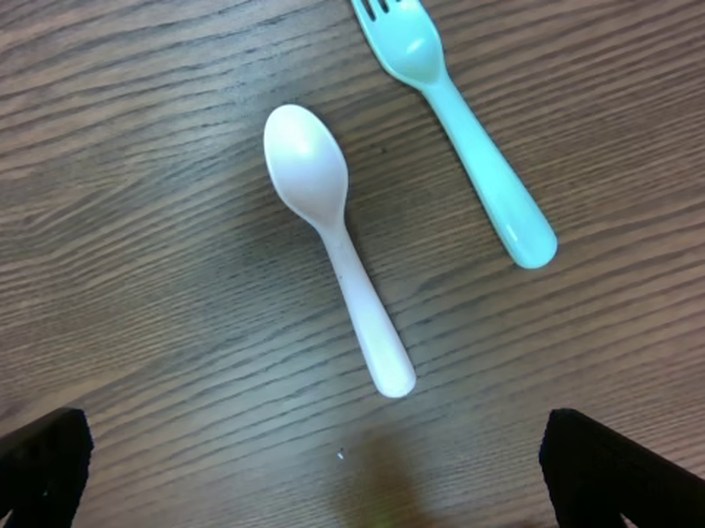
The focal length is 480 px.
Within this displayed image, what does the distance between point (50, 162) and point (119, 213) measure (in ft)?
0.121

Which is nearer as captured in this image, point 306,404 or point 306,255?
point 306,255

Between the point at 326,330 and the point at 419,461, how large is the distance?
10.3 cm

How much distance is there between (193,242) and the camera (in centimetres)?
22.2

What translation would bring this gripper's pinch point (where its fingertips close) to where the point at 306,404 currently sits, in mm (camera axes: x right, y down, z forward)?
(-17, 43, 167)

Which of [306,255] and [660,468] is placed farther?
[306,255]

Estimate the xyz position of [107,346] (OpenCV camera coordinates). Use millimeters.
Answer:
(-127, 43, 236)

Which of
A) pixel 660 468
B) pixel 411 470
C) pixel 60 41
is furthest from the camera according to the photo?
pixel 411 470

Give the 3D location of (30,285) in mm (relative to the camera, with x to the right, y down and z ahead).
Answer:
(-159, 11, 220)

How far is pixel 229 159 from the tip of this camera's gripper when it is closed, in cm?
14.9

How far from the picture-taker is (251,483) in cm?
27.7

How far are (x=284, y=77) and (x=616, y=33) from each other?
0.142 m

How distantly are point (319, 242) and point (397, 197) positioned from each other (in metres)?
0.042

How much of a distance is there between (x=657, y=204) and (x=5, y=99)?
0.302 metres

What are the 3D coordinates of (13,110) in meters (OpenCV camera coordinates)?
(-0.147, -0.067, 0.192)

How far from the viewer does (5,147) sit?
197 mm

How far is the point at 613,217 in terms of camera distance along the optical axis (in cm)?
24.2

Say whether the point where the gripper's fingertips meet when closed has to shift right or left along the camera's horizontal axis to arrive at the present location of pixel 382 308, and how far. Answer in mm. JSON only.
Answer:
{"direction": "right", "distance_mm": 24}

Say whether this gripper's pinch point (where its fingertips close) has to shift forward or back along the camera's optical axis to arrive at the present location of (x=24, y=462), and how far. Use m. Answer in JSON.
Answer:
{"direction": "back", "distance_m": 0.024}

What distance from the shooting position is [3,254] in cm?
21.3

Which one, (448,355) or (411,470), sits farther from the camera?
(411,470)

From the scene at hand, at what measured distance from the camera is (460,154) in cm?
21.5

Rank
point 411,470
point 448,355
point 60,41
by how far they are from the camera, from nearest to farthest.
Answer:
point 60,41 → point 448,355 → point 411,470

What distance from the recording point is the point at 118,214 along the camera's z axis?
8.39 inches

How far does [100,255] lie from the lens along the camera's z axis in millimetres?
219

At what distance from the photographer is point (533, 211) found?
0.227 metres

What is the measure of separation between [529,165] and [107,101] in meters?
0.191
